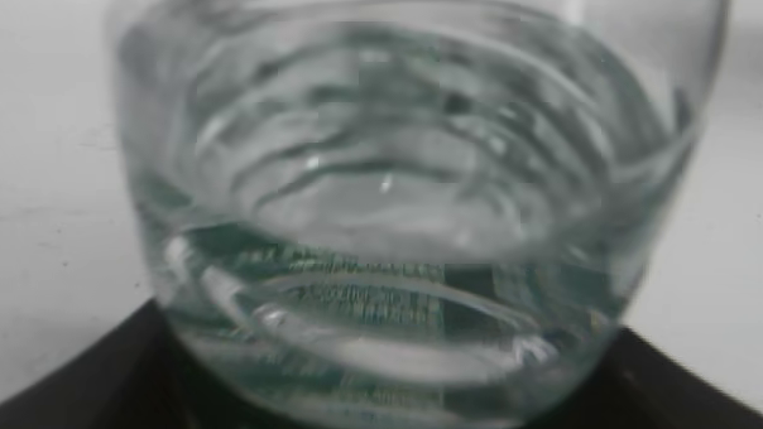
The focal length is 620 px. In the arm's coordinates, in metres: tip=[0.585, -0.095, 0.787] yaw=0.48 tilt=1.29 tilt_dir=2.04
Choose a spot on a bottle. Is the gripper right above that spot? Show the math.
Bottle: at (411, 199)
Where the gripper would land: (365, 399)
Offset right in the image: about 0.015 m
Offset up in the image: about 0.068 m
Image right, in the arm's axes = (cos(yaw), sin(yaw)) = (cos(0.48), sin(0.48)) = (0.887, 0.462)
Image up, in the arm's axes = (-sin(yaw), cos(yaw)) = (-0.462, 0.887)
Move = offset right * image right + offset up * image up = 0.015 * (0.887, 0.462) + 0.068 * (-0.462, 0.887) = (-0.018, 0.067) m
Goal = tip + move = (0.585, -0.095) + (-0.018, 0.067) = (0.567, -0.028) m
Length of the move = sqrt((-0.018)^2 + 0.067^2) = 0.069 m
Lined up (within 0.02 m)? 0.069 >= 0.02, so no
